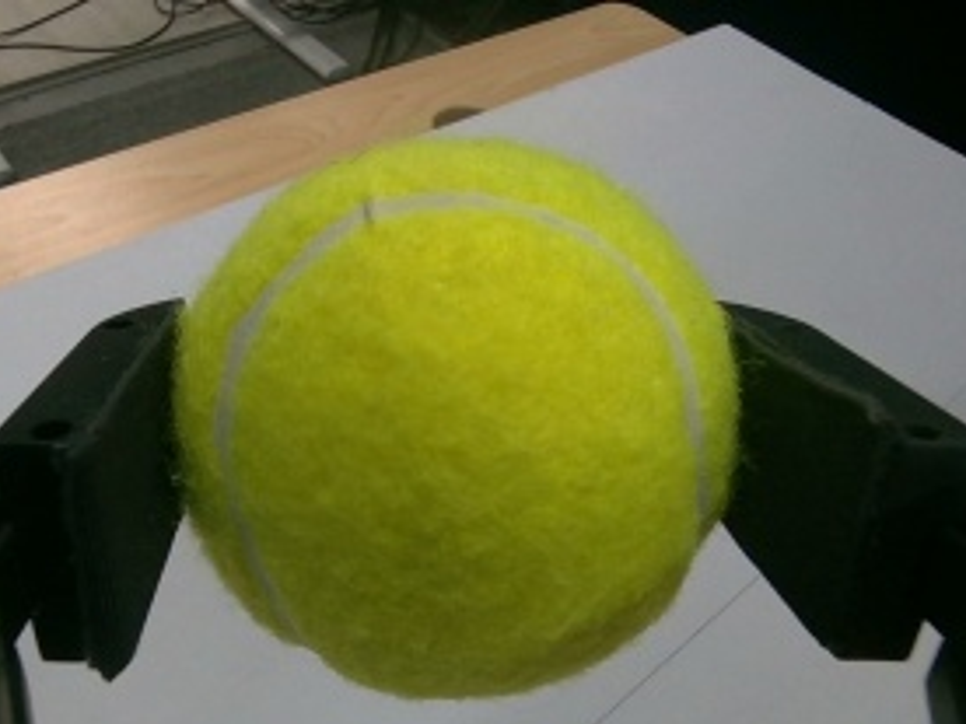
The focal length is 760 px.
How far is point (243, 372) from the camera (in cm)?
8.3
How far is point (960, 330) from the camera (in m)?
0.395
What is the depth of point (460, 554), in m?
0.079
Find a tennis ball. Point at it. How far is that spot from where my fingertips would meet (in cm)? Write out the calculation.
Where the fingertips would meet: pixel (428, 386), depth ~ 10.8 cm
Tennis ball: pixel (453, 375), depth ~ 7.6 cm
Ahead = object depth - fingertip depth = 7.6 - 10.8 = -3.2 cm
Right of the fingertips ~ 0.1 cm
Down from the fingertips ~ 0.0 cm
Total distance = sqrt(ahead**2 + right**2 + down**2) = sqrt((-3.2)**2 + 0.1**2 + 0.0**2) = 3.2 cm
